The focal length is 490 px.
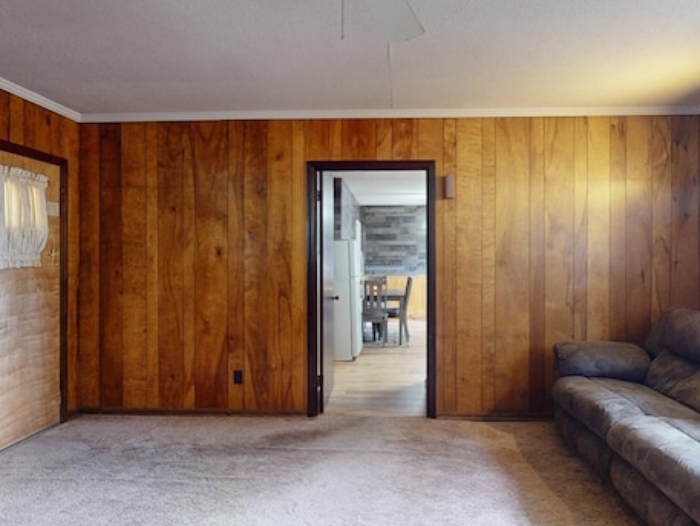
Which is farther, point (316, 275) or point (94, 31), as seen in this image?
point (316, 275)

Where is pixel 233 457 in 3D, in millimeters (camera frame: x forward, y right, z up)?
(3152, -722, -1217)

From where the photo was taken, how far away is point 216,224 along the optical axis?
401cm

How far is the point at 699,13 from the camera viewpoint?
221 centimetres

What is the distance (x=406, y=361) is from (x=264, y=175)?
124 inches

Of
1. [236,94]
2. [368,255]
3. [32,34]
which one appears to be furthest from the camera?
[368,255]

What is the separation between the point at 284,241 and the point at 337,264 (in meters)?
2.03

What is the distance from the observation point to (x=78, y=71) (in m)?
3.15

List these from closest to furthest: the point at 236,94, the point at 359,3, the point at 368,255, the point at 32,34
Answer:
the point at 359,3, the point at 32,34, the point at 236,94, the point at 368,255

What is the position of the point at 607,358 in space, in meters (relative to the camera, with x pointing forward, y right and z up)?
(3.29, 1.77, -0.65)

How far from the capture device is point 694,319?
9.80 ft

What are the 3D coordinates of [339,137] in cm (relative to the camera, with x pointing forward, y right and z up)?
(389, -8, 99)

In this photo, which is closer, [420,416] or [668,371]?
[668,371]

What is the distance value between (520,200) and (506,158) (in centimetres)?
34

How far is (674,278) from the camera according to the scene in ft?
12.0

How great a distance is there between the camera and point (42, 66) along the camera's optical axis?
3098mm

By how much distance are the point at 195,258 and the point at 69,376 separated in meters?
1.34

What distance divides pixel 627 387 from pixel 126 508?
2937 millimetres

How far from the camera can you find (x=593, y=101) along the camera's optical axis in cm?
352

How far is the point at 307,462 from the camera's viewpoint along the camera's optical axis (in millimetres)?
3063

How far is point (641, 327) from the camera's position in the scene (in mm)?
3682

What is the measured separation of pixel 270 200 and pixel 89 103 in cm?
149

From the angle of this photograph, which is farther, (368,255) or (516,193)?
(368,255)
